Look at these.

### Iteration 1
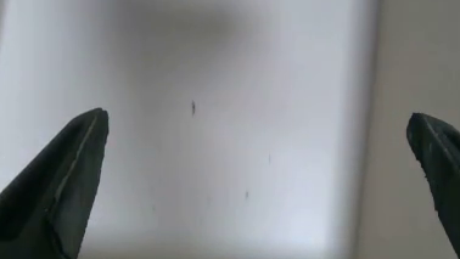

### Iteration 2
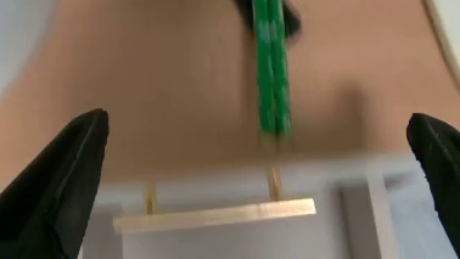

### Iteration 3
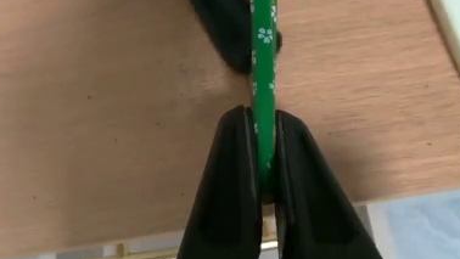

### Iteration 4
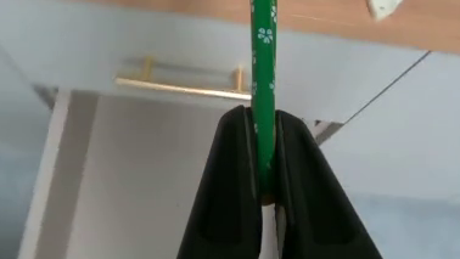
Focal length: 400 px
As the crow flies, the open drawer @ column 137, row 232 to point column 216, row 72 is 327 millimetres.
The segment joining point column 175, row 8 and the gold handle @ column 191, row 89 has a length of 131 millimetres.
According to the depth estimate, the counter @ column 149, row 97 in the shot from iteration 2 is 205 millimetres from the camera.
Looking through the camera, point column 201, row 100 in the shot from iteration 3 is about 153 millimetres away.
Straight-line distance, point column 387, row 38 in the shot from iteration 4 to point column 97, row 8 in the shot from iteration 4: 237 millimetres.
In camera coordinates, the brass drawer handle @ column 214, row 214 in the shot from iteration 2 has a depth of 311 millimetres.
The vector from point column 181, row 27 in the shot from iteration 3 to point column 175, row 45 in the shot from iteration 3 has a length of 8 millimetres.
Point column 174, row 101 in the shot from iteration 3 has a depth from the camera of 154 millimetres.
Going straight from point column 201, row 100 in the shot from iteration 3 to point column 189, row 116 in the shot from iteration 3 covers 8 millimetres.
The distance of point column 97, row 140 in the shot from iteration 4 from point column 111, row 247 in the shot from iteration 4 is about 173 millimetres.
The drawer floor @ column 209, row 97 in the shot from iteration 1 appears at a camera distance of 354 millimetres.
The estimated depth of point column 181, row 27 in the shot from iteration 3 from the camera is 160 millimetres.
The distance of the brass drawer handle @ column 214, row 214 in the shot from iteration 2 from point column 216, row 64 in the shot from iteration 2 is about 143 millimetres.
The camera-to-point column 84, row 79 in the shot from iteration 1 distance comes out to 340 millimetres.
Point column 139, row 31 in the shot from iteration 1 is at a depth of 350 millimetres.
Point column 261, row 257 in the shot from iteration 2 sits 556 millimetres from the camera.
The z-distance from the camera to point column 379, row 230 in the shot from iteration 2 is 444 millimetres.
